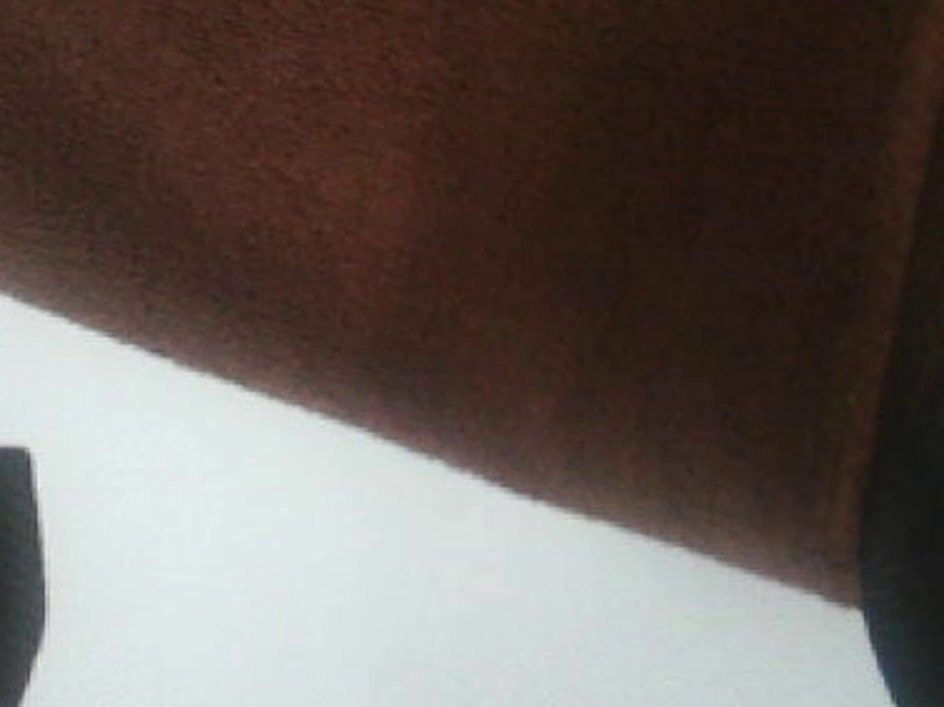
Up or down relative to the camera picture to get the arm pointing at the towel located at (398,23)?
up
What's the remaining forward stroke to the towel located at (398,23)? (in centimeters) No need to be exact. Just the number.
4
